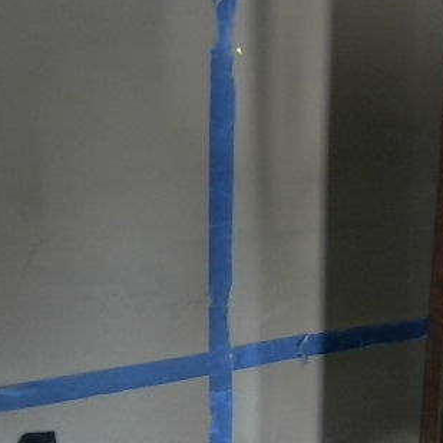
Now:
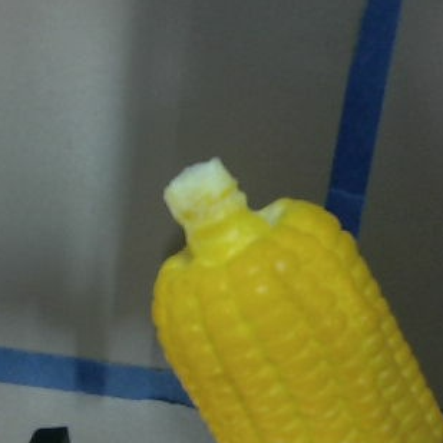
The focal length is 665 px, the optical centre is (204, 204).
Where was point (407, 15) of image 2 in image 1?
out of view
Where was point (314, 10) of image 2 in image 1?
out of view
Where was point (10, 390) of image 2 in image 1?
out of view
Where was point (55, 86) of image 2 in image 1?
out of view
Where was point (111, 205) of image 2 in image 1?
out of view
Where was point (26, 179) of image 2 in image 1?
out of view
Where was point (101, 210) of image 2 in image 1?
out of view
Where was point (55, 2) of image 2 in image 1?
out of view
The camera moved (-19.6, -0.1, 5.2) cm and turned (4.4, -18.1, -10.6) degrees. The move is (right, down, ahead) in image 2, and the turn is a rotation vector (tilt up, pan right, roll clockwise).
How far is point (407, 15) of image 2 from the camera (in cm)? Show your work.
Same point in image 1: out of view, so can't triangulate
Estimated depth ≈ 17.2 cm
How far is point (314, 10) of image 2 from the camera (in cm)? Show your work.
Same point in image 1: out of view, so can't triangulate
Estimated depth ≈ 17.1 cm
